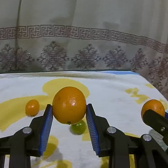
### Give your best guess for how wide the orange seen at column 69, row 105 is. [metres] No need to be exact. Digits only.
0.03

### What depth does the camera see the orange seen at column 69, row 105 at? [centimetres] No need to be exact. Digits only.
11

